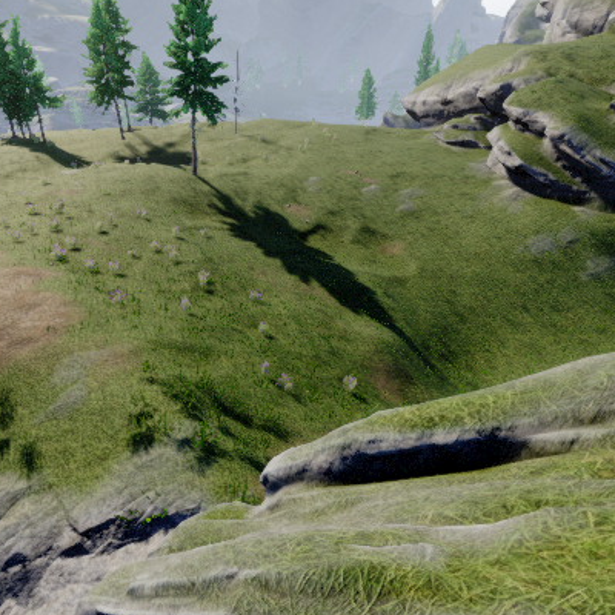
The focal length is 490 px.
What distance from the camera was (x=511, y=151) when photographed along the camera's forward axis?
38.0m

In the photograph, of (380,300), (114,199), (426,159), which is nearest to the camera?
(380,300)

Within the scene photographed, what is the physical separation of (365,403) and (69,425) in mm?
11215

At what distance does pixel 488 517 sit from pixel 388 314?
2388cm

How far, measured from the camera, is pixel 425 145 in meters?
47.8

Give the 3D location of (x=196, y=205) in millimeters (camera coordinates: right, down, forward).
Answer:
(-8082, -7322, 34296)

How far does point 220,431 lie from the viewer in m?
13.4

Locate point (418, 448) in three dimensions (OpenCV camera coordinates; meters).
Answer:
(1.02, 1.32, 4.84)

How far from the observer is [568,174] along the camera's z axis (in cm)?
3611

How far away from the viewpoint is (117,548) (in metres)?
10.2

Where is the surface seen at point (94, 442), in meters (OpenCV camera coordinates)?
(-5.74, 3.61, 12.64)

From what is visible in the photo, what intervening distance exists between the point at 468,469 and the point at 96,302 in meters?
17.4

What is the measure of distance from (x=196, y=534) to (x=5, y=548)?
25.5 feet

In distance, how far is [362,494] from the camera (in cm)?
492

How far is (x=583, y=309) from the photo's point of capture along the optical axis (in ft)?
99.2

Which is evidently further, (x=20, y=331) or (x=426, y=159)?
(x=426, y=159)

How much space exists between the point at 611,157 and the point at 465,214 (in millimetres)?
9205

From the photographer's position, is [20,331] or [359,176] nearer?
[20,331]

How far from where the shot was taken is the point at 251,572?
377cm

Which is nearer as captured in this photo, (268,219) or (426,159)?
(268,219)

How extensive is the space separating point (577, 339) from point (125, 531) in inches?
1027

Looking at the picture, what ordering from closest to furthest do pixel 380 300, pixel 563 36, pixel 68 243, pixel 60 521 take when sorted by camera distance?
pixel 60 521
pixel 68 243
pixel 380 300
pixel 563 36

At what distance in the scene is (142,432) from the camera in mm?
12608
